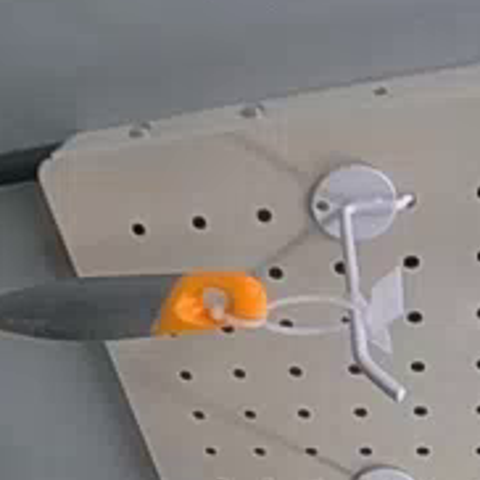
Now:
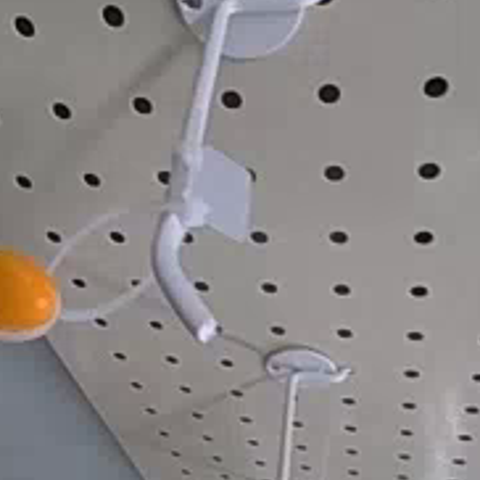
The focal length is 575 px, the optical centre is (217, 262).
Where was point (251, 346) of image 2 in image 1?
[342, 468]
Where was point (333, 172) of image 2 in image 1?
[414, 316]
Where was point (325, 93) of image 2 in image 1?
[409, 262]
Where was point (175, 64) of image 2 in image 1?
[303, 246]
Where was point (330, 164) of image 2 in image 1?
[412, 310]
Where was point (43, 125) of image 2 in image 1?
hidden
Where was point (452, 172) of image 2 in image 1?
out of view
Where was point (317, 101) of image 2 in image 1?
[403, 267]
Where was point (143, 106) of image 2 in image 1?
[276, 274]
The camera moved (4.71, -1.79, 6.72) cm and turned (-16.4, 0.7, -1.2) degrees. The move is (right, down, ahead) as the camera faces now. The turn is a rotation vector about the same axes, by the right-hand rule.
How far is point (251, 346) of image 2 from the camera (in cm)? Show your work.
In image 1: (342, 468)
Lens distortion: small
Without the rotation = (342, 468) rotated by (16.4, -0.7, 1.2) degrees = (325, 297)
Parallax in x = 325 − 251 = 74 px
Pixels from centre = 325 − 217 = 108 px
Depth = (focal length × move right − pixels from centre × move ahead) / parallax = (575 × 4.71 − 108 × 6.72) / 74 = (2708.25 − 725.76) / 74 = 1982.49 / 74 = 26.8 cm
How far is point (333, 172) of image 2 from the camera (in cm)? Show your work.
In image 1: (414, 316)
Lens distortion: small
Without the rotation = (414, 316) rotated by (16.4, -0.7, 1.2) degrees = (409, 154)
Parallax in x = 409 − 333 = 76 px
Pixels from centre = 409 − 217 = 192 px
Depth = (focal length × move right − pixels from centre × move ahead) / parallax = (575 × 4.71 − 192 × 6.72) / 76 = (2708.25 − 1290.24) / 76 = 1418.01 / 76 = 18.7 cm
